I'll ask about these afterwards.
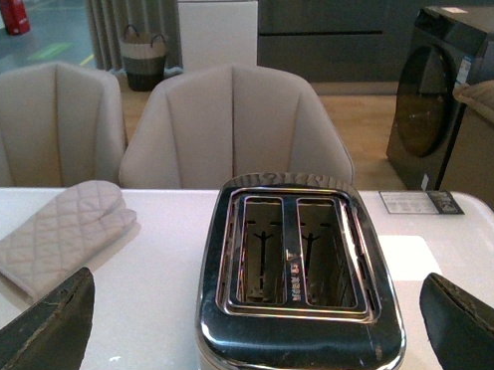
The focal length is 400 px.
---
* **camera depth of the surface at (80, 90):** 36.4 inches
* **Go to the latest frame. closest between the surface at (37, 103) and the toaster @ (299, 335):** The toaster @ (299, 335)
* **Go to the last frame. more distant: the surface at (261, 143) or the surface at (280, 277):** The surface at (261, 143)
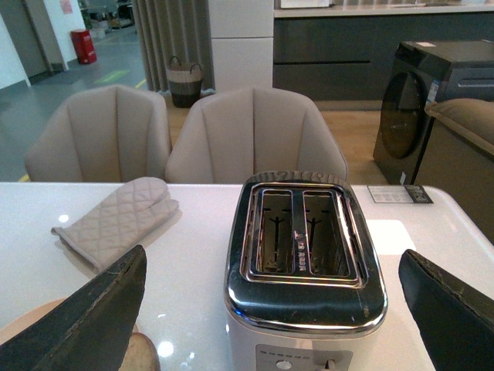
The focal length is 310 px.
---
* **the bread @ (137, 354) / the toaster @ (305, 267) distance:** 9.1 inches
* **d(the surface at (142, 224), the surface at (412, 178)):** 68.8 inches
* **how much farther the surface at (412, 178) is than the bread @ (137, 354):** 58.8 inches
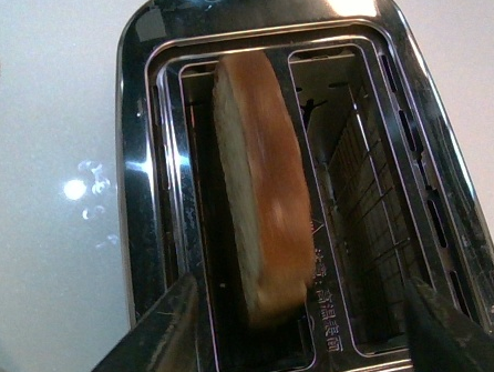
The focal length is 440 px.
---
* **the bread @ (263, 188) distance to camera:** 6.1 inches
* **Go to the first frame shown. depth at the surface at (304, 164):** 35.6 inches
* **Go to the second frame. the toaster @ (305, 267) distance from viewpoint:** 11.9 inches
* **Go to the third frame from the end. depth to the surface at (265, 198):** 16.6 inches
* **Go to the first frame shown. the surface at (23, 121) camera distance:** 37.4 inches
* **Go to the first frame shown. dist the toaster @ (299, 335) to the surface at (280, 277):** 4.4 inches
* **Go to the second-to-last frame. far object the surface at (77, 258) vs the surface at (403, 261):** The surface at (77, 258)
